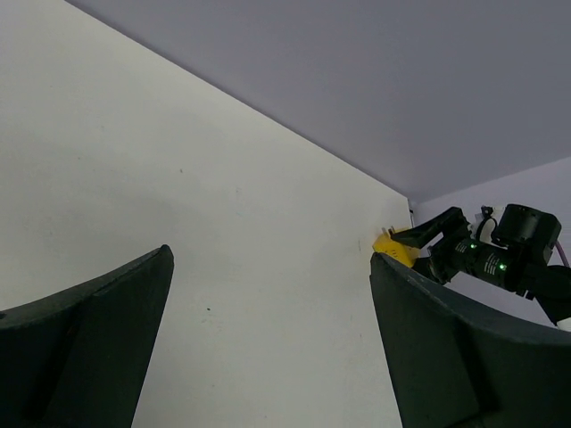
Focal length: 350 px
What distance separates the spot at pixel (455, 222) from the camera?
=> 586 mm
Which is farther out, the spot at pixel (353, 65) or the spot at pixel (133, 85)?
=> The spot at pixel (353, 65)
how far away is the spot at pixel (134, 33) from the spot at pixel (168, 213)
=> 212 mm
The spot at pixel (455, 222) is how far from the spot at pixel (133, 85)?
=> 523 mm
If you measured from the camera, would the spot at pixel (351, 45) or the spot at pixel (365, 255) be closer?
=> The spot at pixel (351, 45)
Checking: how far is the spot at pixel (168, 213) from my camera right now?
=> 376 mm
